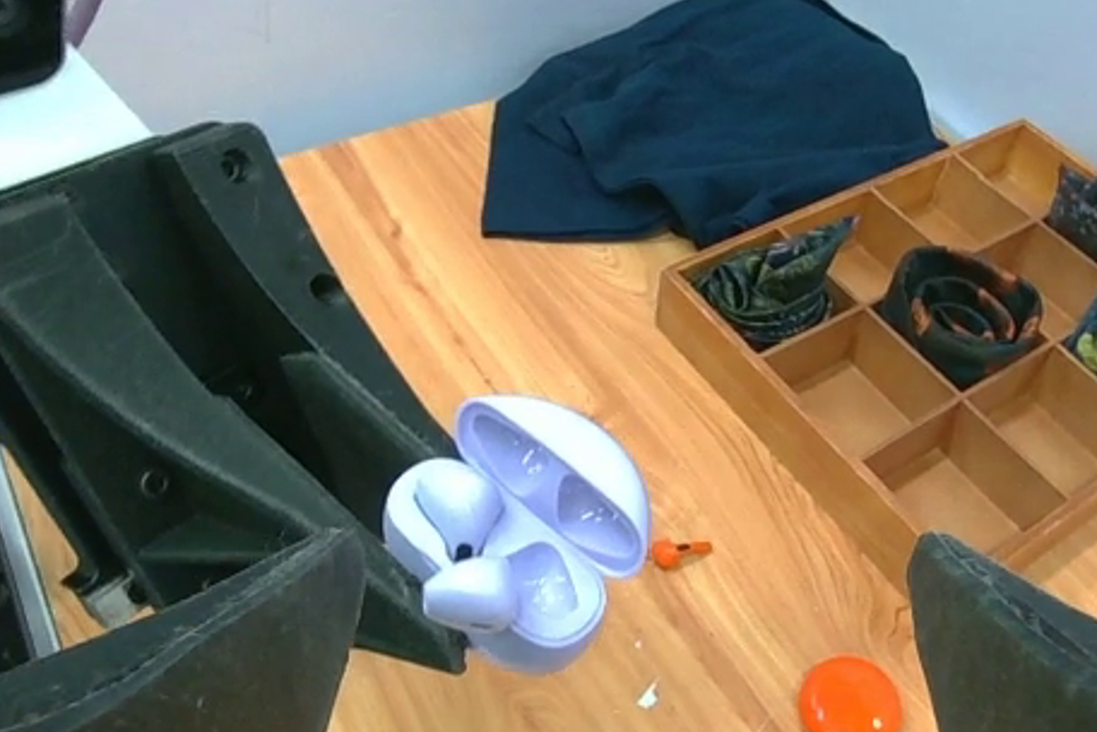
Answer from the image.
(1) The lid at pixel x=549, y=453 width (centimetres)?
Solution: 2.1
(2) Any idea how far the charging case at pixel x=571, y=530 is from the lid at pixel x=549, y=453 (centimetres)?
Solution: 1.6
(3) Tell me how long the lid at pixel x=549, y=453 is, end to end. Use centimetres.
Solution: 4.2
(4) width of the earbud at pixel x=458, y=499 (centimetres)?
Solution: 1.3
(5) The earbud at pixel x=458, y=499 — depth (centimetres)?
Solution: 17.6
